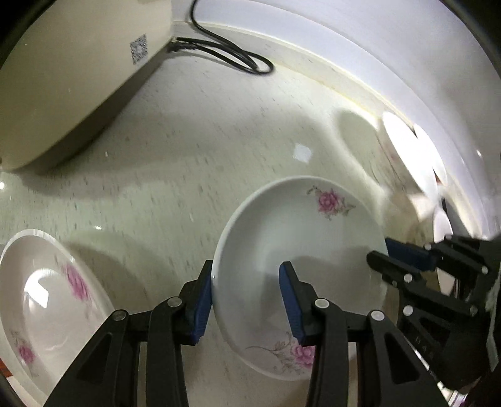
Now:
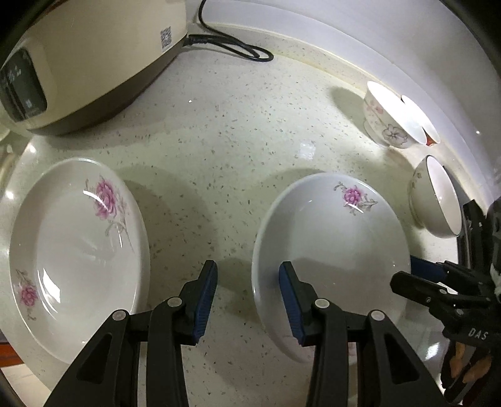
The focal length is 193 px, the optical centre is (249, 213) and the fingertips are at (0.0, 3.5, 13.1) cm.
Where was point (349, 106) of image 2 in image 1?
[357, 139]
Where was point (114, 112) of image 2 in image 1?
[83, 146]
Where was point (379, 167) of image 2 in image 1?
[382, 213]
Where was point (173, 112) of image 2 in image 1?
[148, 154]
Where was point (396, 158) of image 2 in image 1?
[401, 202]
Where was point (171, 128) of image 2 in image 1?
[144, 179]
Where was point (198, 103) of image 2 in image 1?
[179, 140]
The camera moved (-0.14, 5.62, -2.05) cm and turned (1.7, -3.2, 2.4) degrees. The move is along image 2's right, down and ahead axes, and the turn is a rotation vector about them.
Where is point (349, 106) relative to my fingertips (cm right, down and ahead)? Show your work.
In image 1: (357, 139)
Lens distortion: too large to triangulate
Depth by eye ≈ 20.7 cm
Right of the camera ≈ 13.7 cm
Down from the camera ≈ -14.6 cm
Offset = (right, down, depth) - fingertips = (13.7, -14.6, 20.7) - (0.0, 3.5, 13.1) = (13.7, -18.1, 7.6) cm
Between the fingers? no
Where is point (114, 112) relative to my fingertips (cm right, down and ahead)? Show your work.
In image 1: (83, 146)
Lens distortion: too large to triangulate
Depth by eye ≈ 13.7 cm
Right of the camera ≈ -13.5 cm
Down from the camera ≈ -10.1 cm
Offset = (right, down, depth) - fingertips = (-13.5, -10.1, 13.7) - (0.0, 3.5, 13.1) = (-13.5, -13.6, 0.6) cm
Between the fingers? no
